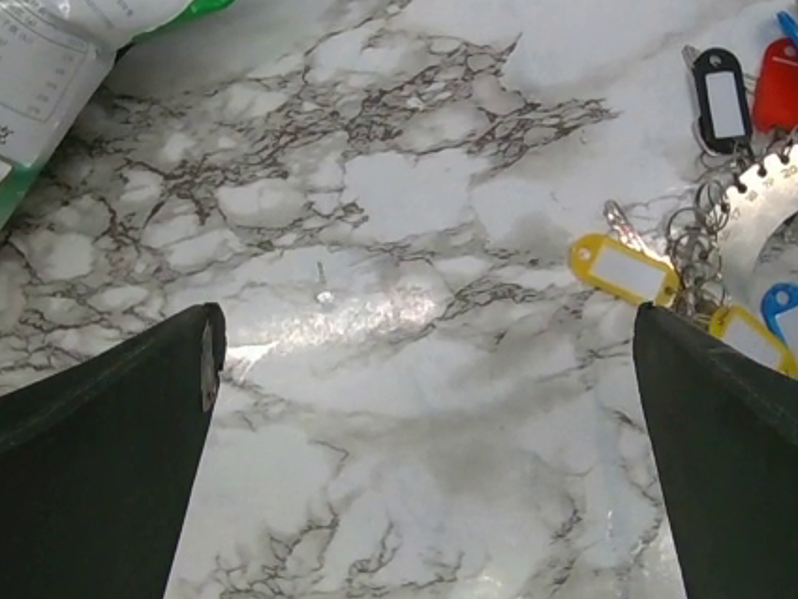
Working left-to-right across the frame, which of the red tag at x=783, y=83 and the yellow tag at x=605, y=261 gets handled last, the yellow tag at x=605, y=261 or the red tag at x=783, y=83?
the red tag
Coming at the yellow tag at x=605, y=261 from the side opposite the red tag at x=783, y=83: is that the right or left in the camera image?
left
